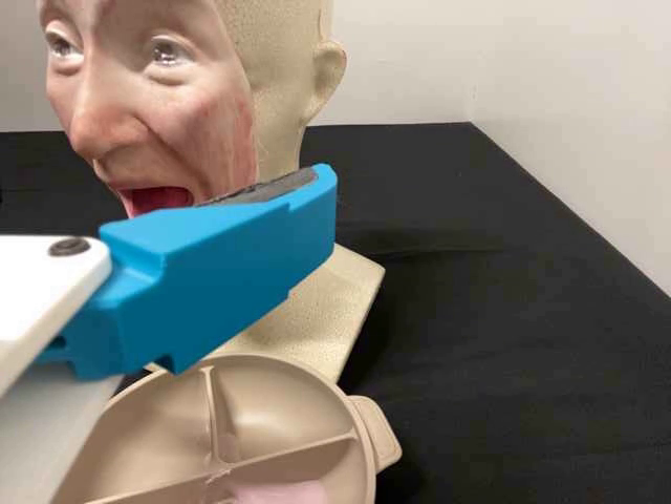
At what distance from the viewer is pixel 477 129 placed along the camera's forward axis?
86.3 centimetres

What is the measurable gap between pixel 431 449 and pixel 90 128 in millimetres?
289

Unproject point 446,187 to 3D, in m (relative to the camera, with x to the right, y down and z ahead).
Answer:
(0.153, -0.086, 0.665)

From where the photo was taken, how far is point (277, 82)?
261 mm

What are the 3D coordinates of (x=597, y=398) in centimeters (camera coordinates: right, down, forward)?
(19.7, 11.9, 35.4)

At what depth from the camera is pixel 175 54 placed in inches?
8.57

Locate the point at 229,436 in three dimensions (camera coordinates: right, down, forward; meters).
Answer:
(-0.077, 0.130, 0.308)

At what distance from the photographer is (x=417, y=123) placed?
90.7 centimetres

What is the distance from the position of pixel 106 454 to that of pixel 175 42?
0.244m

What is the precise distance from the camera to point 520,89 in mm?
725

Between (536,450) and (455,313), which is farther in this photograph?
(455,313)

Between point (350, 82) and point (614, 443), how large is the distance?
745 mm

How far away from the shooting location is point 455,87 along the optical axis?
878 mm

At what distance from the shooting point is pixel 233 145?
0.812ft

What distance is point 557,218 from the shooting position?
0.581m

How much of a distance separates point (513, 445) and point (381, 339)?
0.438 feet

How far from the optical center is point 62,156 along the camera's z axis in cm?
77.5

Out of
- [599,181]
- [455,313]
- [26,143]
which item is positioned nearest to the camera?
[455,313]

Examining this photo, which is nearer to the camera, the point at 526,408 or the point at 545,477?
the point at 545,477

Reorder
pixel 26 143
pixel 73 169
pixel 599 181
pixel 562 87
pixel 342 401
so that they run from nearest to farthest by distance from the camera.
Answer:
pixel 342 401 → pixel 599 181 → pixel 562 87 → pixel 73 169 → pixel 26 143

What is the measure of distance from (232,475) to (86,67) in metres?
0.233

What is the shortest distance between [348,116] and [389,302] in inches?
22.31
